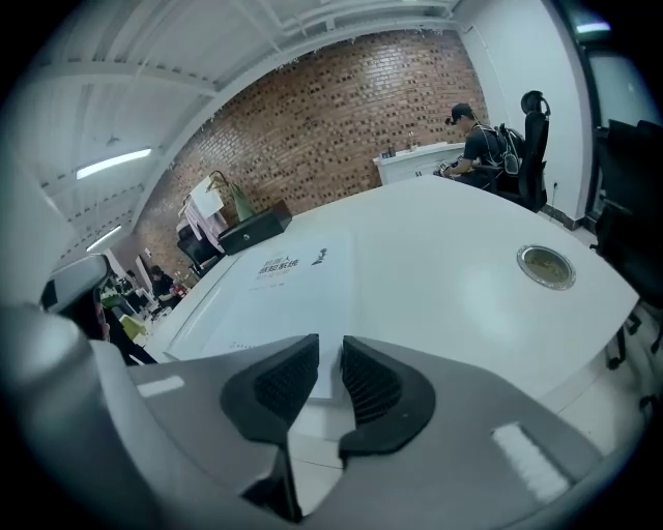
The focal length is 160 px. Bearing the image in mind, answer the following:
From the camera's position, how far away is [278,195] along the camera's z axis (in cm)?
214.0

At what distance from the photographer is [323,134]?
1626mm

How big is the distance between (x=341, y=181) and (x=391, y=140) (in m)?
0.828

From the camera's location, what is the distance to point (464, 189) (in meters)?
0.264

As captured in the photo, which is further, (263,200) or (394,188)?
(263,200)

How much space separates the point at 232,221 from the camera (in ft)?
8.030

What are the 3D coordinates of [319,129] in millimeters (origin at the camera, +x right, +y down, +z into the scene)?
(-147, -1588, 1599)

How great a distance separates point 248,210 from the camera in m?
1.906

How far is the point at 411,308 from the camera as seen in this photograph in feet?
0.394

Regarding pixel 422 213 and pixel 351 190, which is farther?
pixel 351 190

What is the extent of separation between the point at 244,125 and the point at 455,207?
260.0 centimetres

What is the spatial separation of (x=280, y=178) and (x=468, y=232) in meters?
2.315

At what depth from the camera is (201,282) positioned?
0.402 meters

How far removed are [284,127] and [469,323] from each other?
2395mm

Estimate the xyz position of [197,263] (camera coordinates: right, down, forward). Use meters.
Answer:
(-2.046, 0.075, 1.948)

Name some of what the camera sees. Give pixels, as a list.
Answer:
- book [271, 295]

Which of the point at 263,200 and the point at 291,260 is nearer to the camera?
the point at 291,260

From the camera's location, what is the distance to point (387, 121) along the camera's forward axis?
57.25 inches
